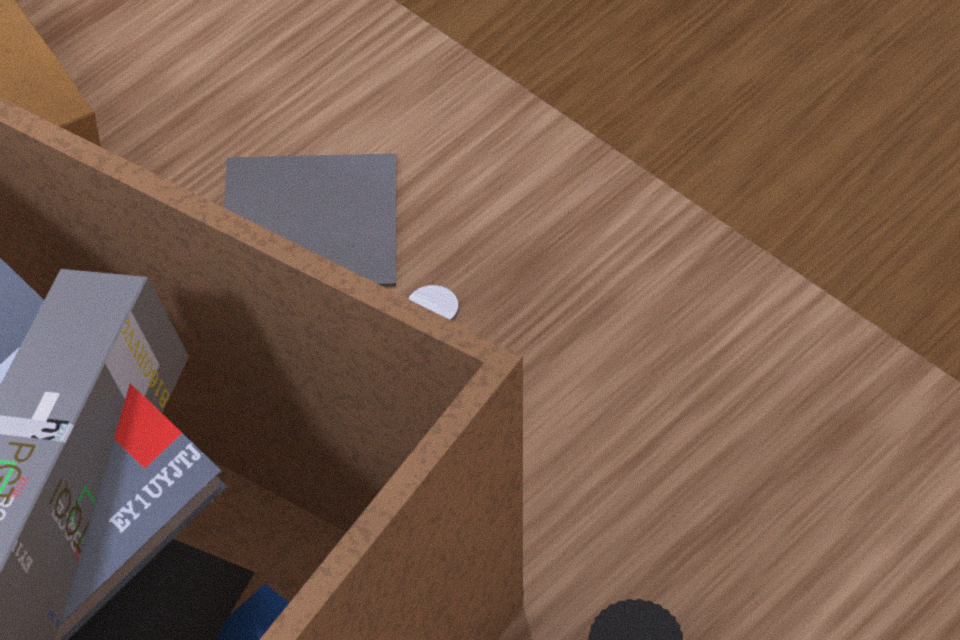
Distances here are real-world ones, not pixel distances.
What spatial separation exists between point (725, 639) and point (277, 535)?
7.72 inches

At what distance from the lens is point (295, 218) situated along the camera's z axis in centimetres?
128.2

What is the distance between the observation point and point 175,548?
3.407ft

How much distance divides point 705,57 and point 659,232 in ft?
4.11

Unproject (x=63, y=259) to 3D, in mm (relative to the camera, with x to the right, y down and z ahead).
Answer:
(-175, -25, 1144)

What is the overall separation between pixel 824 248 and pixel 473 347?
137.8cm

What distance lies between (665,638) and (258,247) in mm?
231

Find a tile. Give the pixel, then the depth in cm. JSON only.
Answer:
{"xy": [323, 206], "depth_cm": 128.7}

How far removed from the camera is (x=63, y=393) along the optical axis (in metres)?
1.00

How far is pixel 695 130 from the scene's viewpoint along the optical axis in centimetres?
245.1

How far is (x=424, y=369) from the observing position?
1.04 m

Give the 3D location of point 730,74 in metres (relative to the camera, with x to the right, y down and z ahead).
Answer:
(0.229, -0.225, 2.494)

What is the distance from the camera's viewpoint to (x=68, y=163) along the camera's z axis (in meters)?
1.09

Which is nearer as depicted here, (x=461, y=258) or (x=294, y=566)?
(x=294, y=566)

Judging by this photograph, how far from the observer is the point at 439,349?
40.35 inches

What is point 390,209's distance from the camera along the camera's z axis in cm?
128.5

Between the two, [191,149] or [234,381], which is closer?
[234,381]

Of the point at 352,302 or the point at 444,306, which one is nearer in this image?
the point at 352,302
